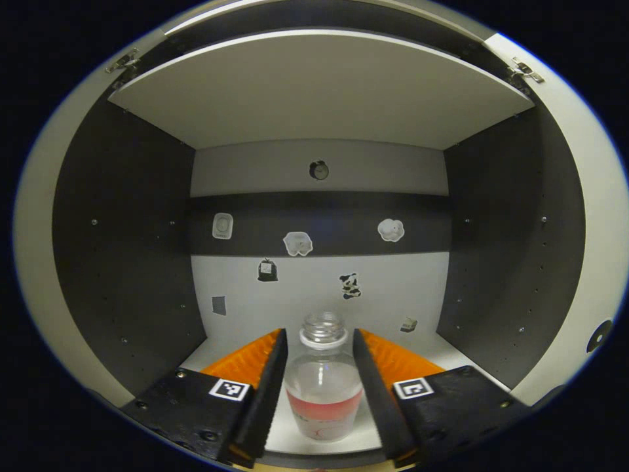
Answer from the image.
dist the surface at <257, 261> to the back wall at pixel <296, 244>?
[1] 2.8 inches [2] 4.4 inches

1

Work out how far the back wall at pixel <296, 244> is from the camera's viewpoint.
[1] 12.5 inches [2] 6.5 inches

1

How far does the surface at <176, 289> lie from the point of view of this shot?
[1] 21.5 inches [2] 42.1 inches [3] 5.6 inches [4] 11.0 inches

4

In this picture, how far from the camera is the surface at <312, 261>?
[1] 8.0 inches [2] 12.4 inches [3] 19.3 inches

2

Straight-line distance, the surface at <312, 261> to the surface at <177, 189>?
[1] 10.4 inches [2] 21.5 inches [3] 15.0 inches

1

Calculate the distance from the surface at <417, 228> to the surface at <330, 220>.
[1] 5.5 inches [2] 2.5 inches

1

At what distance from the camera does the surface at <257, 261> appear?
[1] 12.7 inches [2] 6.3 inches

1

